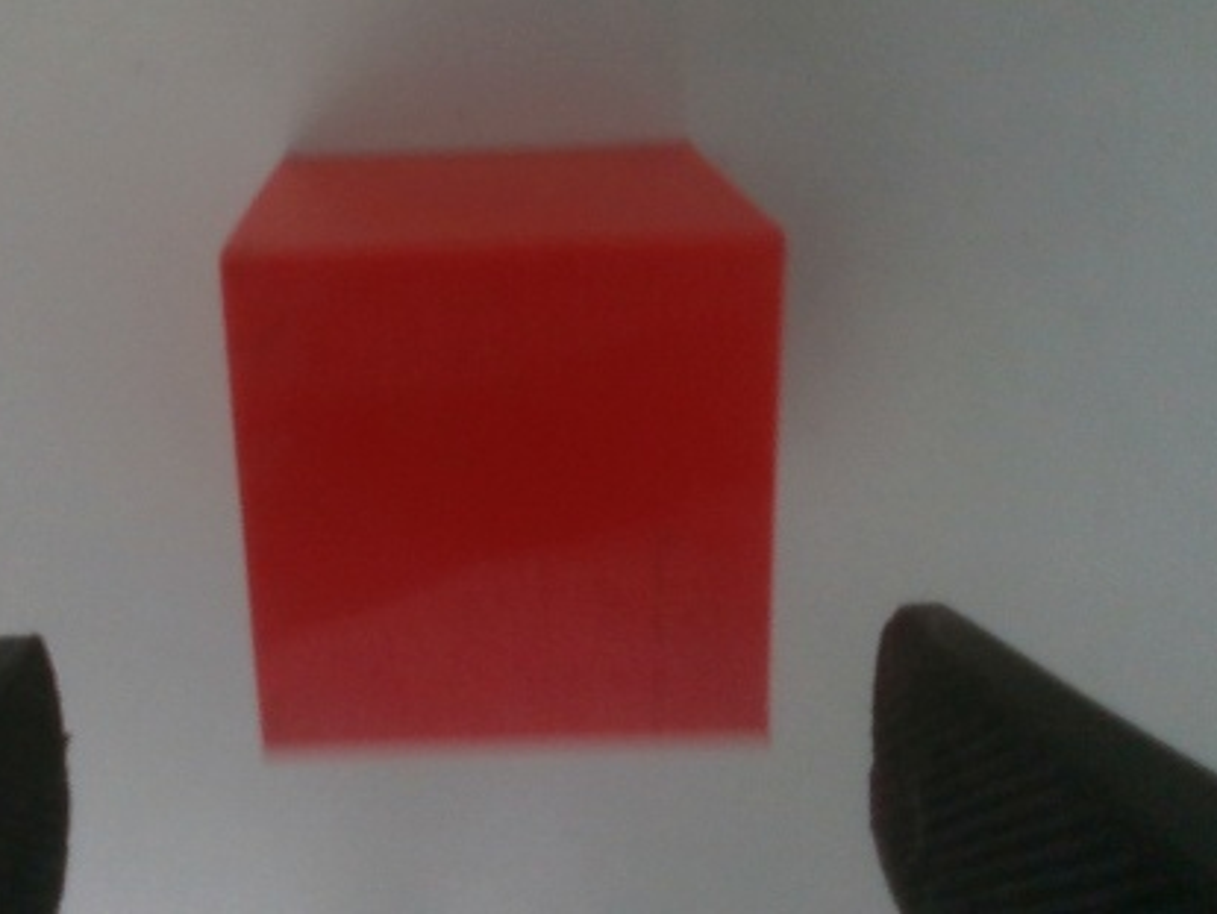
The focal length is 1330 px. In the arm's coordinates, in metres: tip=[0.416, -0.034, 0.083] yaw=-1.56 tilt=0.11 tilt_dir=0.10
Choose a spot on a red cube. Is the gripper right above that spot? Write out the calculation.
Red cube: at (501, 310)
Spot straight below the gripper: (491, 673)
Gap right in the picture ≈ 0.002 m
Gap up in the picture ≈ 0.035 m
Picture right, in the arm's axes = (cos(yaw), sin(yaw)) = (cos(-1.56), sin(-1.56)) = (0.011, -1.000)
Picture up, in the arm's axes = (-sin(yaw), cos(yaw)) = (1.000, 0.011)
Move = gap right × picture right + gap up × picture up = 0.002 × (0.011, -1.000) + 0.035 × (1.000, 0.011) = (0.035, -0.002) m
Goal = tip + move = (0.416, -0.034) + (0.035, -0.002) = (0.451, -0.036) m
Distance to move = √(0.035² + (-0.002)²) = 0.035 m
Lined up (within 0.02 m)? 0.035 ≥ 0.02, so no
